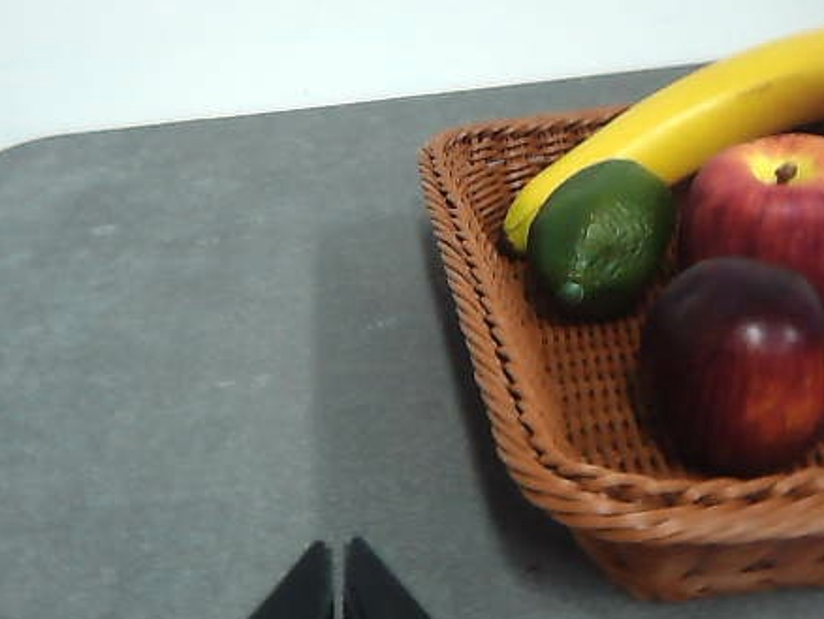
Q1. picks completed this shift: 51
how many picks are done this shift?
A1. 51 picks

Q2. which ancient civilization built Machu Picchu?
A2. The Inca built Machu Picchu in the 15th century.

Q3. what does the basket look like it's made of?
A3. It looks like woven brown wicker or a plastic imitation of it.

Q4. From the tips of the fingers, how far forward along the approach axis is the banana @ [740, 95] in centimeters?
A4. I'd say 29.9 centimeters.

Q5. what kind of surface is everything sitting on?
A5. It's a flat, mottled grey surface that looks like a tabletop.

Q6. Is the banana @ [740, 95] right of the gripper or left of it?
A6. From what I can see, right.

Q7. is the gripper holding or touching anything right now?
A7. Nothing, it's empty.

